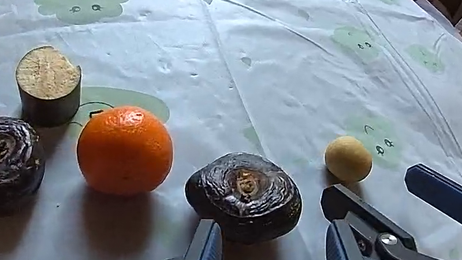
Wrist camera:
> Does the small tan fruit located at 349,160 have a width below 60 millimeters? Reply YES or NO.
YES
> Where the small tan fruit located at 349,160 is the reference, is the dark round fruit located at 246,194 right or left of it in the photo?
left
